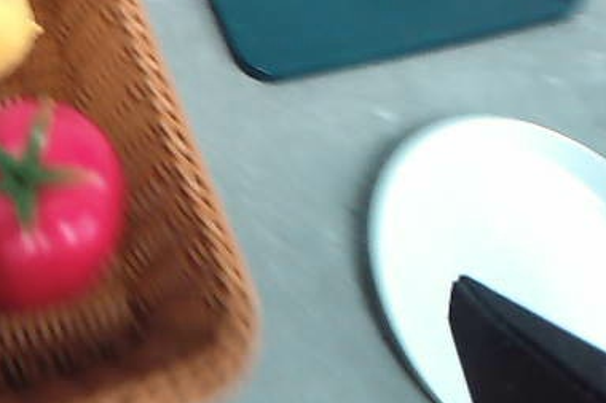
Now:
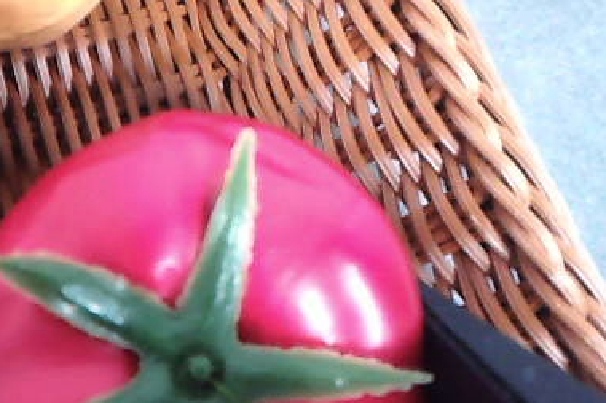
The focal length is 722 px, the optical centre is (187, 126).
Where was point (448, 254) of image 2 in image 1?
[156, 179]
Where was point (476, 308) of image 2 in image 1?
[164, 201]
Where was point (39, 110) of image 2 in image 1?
out of view
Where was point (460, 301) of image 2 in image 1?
[161, 201]
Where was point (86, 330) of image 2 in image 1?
out of view
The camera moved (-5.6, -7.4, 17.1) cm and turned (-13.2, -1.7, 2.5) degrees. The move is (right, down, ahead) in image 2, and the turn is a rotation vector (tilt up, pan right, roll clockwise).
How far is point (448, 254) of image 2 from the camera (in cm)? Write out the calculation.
Match in image 1: (156, 179)
Lens distortion: small
With the camera's turn undone = (156, 179) rotated by (13.2, 1.7, -2.5) degrees = (176, 13)
Parallax in x = 176 − 448 = -272 px
Pixels from centre = 176 − 187 = -11 px
Depth = (focal length × move right − pixels from centre × move ahead) ÷ parallax = (722 × (-5.6) − (-11) × 17.1) ÷ (-272) = (-4043.2 − (-188.1)) ÷ (-272) = -3855.1 ÷ (-272) = 14.2 cm
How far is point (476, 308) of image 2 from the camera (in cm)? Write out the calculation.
Match in image 1: (164, 201)
Lens distortion: small
With the camera's turn undone = (164, 201) rotated by (13.2, 1.7, -2.5) degrees = (185, 34)
Parallax in x = 185 − 476 = -291 px
Pixels from centre = 185 − 187 = -2 px
Depth = (focal length × move right − pixels from centre × move ahead) ÷ parallax = (722 × (-5.6) − (-2) × 17.1) ÷ (-291) = (-4043.2 − (-34.2)) ÷ (-291) = -4009 ÷ (-291) = 13.8 cm
